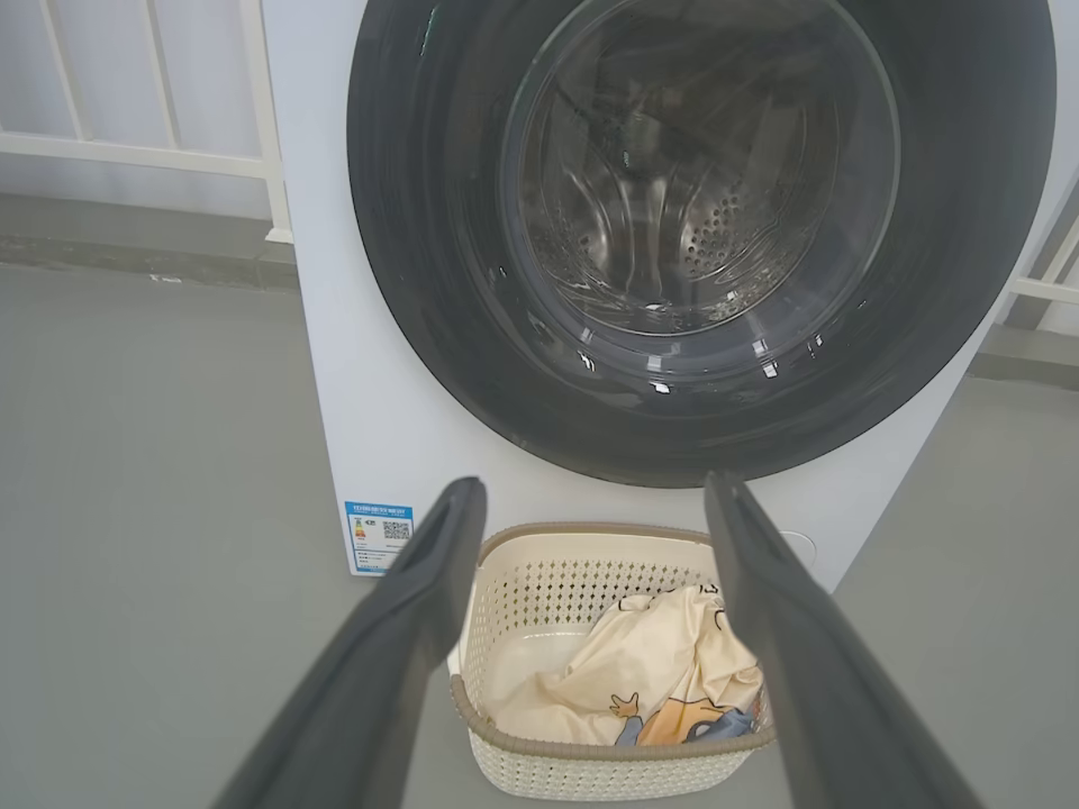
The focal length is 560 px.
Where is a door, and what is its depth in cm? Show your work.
Location: (420, 226)
Edges: (363, 243), (1021, 243)
Apparent size = 1021 - 363 = 658 px
Real size ≈ 45.6 cm
Depth = focal length × real size / apparent size = 560 × 45.6 / 658 = 38.8 cm
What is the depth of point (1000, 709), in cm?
59.4
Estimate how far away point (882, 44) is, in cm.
33.9
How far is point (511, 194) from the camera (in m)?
0.398
